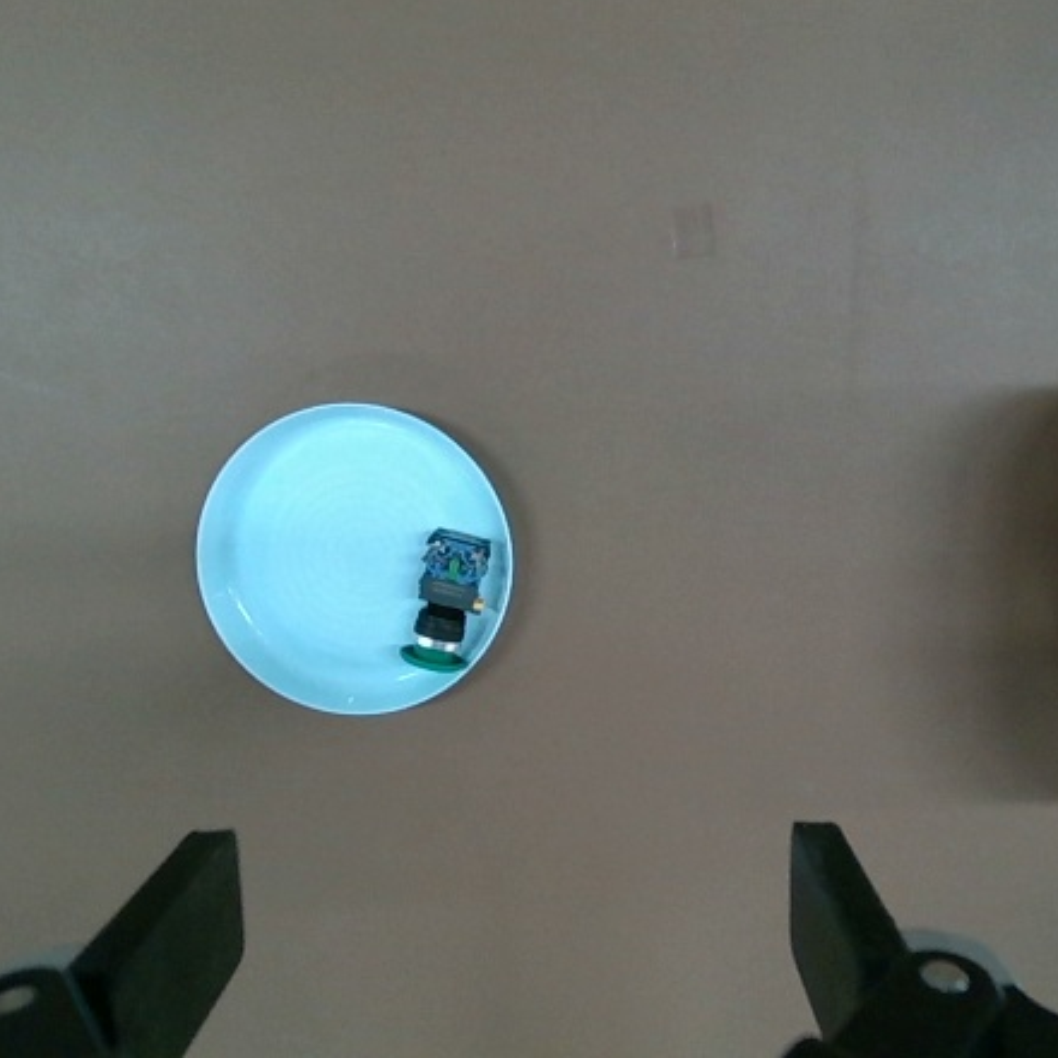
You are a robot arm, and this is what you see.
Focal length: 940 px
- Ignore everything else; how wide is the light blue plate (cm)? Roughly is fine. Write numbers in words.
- eighteen centimetres
